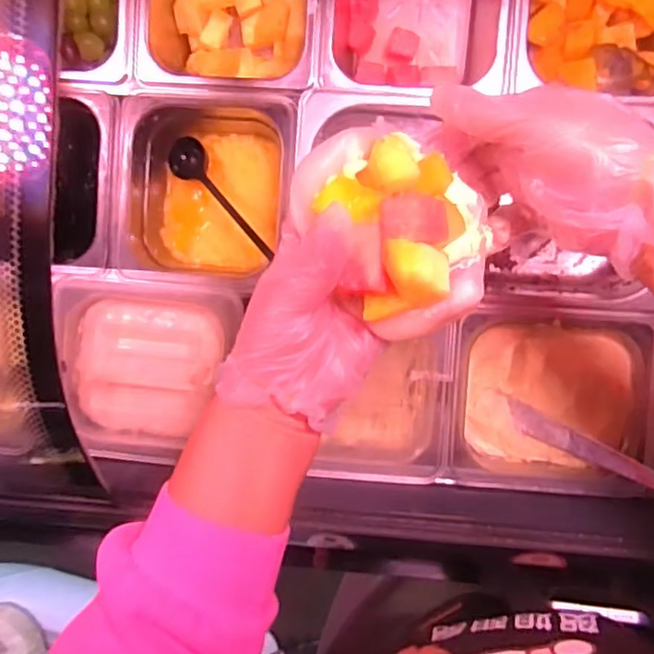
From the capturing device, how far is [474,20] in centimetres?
57.9

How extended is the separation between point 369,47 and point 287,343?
39.3cm

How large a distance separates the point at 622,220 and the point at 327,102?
12.20 inches

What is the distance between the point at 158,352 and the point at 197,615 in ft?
1.00

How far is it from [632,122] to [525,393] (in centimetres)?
33.3

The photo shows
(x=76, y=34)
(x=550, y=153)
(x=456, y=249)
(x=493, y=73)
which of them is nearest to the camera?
(x=550, y=153)

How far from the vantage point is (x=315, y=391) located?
1.108 ft

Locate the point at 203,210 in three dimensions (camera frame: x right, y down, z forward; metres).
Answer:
(-0.124, -0.117, 0.613)

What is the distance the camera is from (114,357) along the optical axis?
575mm

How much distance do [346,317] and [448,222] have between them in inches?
3.12

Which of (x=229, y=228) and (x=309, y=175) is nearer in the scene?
(x=309, y=175)

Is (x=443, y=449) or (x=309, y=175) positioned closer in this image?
(x=309, y=175)

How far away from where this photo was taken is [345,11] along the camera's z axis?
0.57 meters

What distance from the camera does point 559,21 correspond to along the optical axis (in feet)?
1.83

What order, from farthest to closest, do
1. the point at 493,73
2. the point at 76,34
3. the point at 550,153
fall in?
the point at 76,34 > the point at 493,73 > the point at 550,153

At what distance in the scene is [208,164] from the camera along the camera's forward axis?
60.3 cm

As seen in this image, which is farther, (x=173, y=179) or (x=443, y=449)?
(x=173, y=179)

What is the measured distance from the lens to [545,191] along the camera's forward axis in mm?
303

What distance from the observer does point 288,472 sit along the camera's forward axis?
13.99 inches

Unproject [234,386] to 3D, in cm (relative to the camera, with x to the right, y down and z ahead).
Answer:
(-5.2, 3.3, 34.8)

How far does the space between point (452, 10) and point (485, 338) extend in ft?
1.05

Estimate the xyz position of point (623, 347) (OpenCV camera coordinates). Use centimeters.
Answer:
(26.0, 1.8, 53.4)

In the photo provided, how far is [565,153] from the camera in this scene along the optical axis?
286 mm
